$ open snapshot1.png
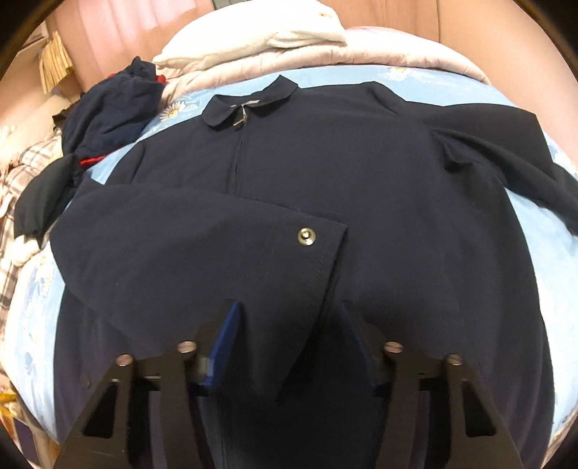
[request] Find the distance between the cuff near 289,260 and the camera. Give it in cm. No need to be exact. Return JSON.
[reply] {"value_cm": 13}
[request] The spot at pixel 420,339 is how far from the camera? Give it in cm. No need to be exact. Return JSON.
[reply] {"value_cm": 10}
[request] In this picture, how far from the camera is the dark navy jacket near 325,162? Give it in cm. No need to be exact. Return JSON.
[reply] {"value_cm": 18}
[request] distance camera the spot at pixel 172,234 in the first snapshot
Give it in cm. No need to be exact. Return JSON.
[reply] {"value_cm": 15}
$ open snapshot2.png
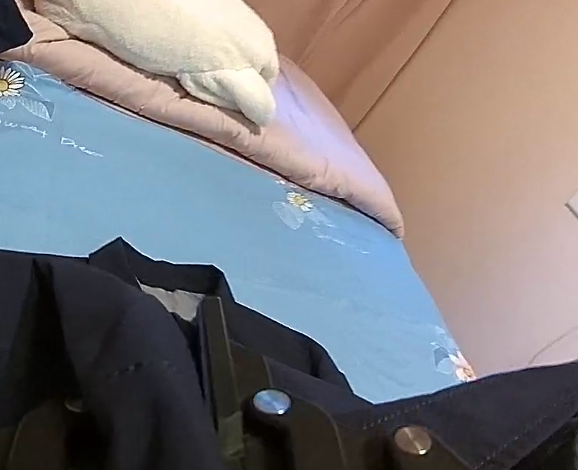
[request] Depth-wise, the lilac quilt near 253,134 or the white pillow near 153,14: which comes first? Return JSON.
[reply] {"value": "white pillow"}
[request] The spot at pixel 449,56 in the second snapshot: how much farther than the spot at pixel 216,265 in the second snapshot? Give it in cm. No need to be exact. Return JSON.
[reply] {"value_cm": 102}
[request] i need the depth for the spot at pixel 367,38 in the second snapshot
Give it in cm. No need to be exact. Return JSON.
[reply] {"value_cm": 161}
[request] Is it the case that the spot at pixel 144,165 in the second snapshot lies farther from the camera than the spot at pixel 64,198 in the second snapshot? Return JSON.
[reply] {"value": true}
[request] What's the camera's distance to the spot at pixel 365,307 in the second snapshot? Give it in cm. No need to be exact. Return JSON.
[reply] {"value_cm": 79}
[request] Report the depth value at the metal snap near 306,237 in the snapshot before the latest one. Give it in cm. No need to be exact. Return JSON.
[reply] {"value_cm": 13}
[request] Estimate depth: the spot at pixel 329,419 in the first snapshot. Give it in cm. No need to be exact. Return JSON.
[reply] {"value_cm": 9}
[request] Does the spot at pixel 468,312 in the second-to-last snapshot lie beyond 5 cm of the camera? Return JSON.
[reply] {"value": true}
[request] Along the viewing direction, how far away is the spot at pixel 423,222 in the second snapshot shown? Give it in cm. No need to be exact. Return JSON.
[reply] {"value_cm": 157}
